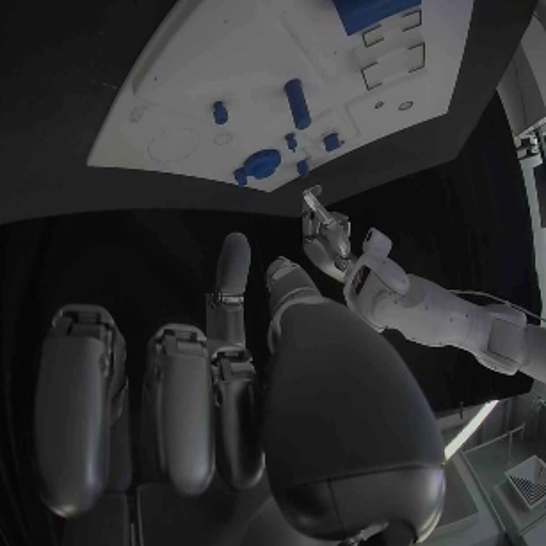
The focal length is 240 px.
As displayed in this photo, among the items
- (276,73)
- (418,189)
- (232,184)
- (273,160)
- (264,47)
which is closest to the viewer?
(264,47)

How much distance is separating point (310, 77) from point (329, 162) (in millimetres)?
290

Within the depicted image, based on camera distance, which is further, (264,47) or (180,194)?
(180,194)

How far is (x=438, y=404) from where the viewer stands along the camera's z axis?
1.108 meters

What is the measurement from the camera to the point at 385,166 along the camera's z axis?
0.588 metres

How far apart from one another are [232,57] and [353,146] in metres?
0.317

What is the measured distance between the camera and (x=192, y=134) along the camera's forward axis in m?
0.256

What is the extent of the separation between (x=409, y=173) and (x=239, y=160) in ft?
2.018

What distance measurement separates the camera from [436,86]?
0.253m

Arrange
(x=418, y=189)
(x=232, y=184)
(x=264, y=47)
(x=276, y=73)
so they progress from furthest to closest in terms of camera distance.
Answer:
(x=418, y=189) > (x=232, y=184) > (x=276, y=73) > (x=264, y=47)

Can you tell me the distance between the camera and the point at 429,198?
31.30 inches

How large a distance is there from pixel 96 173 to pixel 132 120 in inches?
3.86

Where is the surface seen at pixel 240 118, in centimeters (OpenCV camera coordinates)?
(-3.2, -13.4, 24.0)

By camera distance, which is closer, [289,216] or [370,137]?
[370,137]

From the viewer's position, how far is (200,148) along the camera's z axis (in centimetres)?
28.8

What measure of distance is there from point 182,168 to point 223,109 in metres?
0.138

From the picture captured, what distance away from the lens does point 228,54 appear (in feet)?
0.516

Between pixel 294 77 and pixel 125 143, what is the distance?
17.9 centimetres

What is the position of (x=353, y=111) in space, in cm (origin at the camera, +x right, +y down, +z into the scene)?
(10.8, -17.8, 29.3)

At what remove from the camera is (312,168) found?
1.550 ft

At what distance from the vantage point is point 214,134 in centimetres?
27.2

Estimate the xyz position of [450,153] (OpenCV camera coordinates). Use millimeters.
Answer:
(508, -290, 561)

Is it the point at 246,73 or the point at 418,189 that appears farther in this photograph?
the point at 418,189
